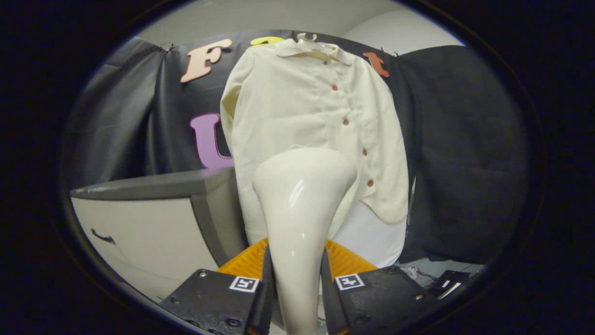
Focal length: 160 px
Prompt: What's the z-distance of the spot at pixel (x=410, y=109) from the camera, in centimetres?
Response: 75.4 cm

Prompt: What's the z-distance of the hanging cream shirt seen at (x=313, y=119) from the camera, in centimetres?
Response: 29.7 cm

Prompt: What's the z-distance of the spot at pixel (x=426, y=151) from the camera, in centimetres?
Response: 76.1 cm

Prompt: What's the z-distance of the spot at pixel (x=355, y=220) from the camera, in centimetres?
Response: 32.4 cm

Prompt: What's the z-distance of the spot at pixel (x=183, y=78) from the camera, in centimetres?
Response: 47.3 cm

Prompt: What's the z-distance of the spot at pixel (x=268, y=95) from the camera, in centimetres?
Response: 27.9 cm

